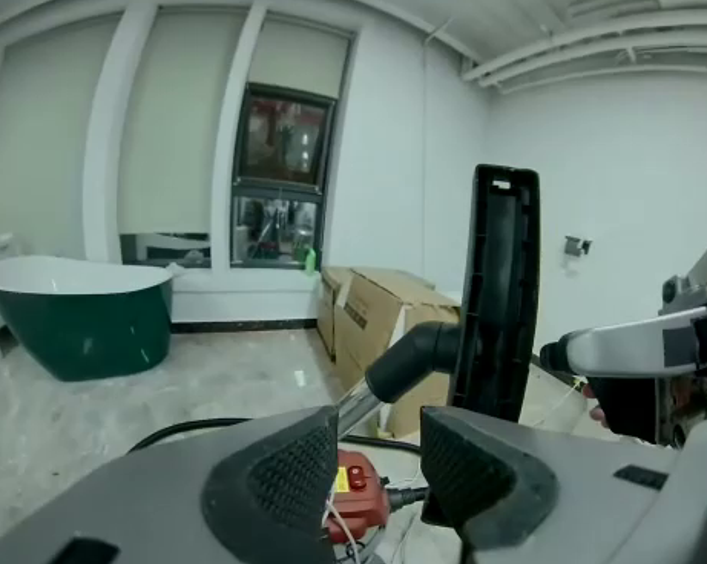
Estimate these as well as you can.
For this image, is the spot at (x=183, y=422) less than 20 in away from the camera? No
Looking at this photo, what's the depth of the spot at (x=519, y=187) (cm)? 14 cm
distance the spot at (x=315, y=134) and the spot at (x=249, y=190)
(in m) 0.71 m
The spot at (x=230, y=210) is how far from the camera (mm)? 1688 mm
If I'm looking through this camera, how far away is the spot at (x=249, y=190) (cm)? 169 cm
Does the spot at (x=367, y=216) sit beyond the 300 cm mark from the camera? No
